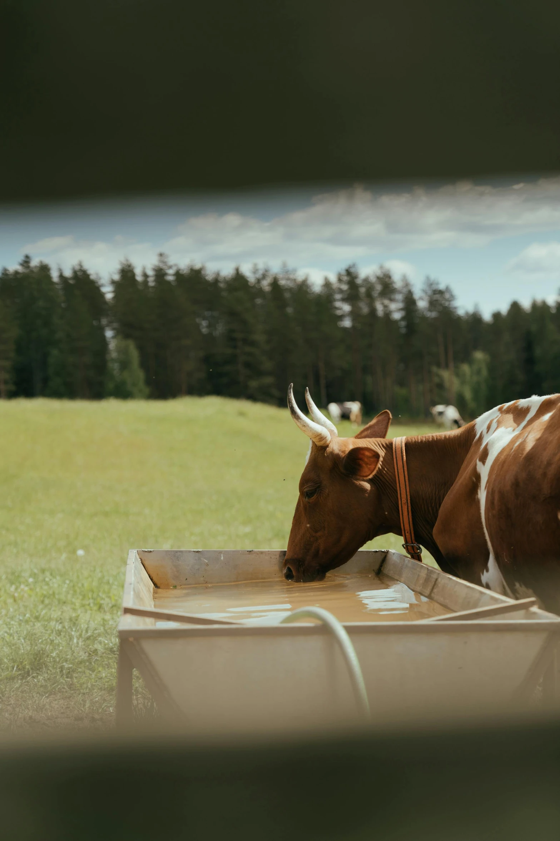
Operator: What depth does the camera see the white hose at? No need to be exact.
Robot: 2.8 m
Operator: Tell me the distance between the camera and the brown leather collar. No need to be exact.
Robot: 4.4 m
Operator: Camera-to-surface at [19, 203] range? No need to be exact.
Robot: 2.5 m
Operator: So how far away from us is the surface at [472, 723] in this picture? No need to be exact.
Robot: 2.6 m
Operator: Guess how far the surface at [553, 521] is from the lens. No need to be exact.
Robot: 3.6 m
